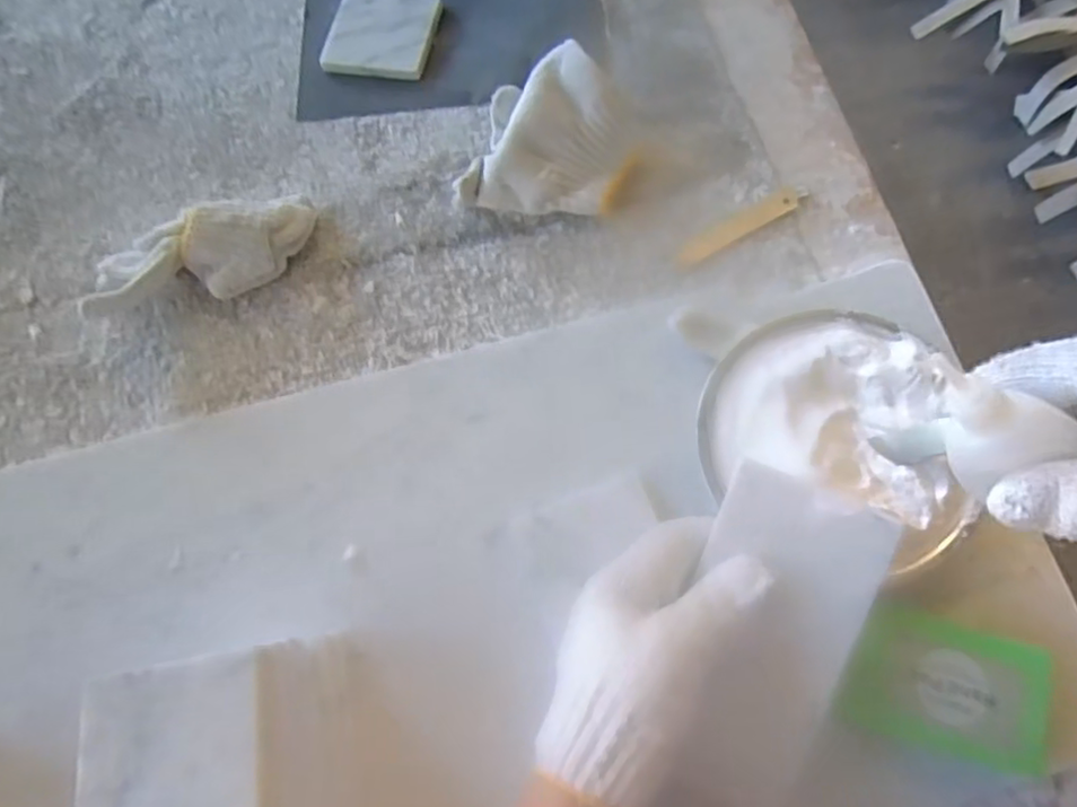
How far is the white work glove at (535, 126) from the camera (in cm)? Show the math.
Endpoints: (473, 160), (633, 159)
Physical span ≈ 10.9 cm
Apparent span = √((633 − 473)² + (160 − 159)²) = 160 px
Focal length ≈ 720 px
Depth = focal length × physical span ÷ apparent span = 720 × 10.9 ÷ 160 = 49.0 cm
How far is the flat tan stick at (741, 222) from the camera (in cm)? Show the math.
Endpoints: (676, 261), (802, 191)
Physical span ≈ 9.8 cm
Apparent span = √((802 − 676)² + (261 − 191)²) = 144 px
Depth = focal length × physical span ÷ apparent span = 720 × 9.8 ÷ 144 = 49.0 cm
